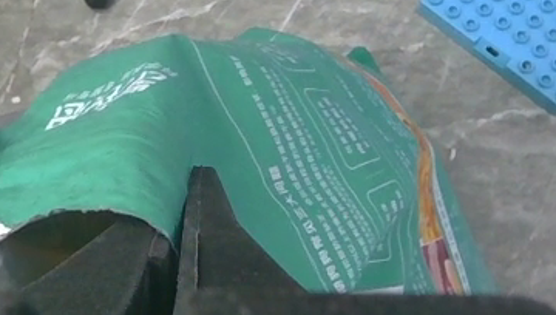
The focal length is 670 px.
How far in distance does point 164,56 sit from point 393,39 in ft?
1.204

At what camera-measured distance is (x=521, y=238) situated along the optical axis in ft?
1.601

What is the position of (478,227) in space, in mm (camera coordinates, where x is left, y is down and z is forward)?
(-138, 48, 489)

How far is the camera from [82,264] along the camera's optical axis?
0.087m

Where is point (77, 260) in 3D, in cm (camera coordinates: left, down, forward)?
(2.7, 1.4, 8.9)

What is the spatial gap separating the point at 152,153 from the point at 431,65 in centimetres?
41.0

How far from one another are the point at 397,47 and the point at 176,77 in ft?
1.217

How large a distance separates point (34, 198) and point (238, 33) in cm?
40.5

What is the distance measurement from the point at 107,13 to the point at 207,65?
366 mm

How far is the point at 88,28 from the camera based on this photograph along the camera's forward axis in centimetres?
51.3

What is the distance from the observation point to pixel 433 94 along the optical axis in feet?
1.660

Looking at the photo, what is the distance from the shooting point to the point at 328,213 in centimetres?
18.7

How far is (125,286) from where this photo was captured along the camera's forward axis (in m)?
0.080

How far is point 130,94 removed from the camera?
15.5 cm

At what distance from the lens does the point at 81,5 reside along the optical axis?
1.694 feet

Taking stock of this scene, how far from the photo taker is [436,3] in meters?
0.497

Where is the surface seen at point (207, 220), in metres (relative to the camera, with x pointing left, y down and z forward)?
(0.011, 0.010, 0.107)

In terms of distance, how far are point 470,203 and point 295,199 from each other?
13.29 inches
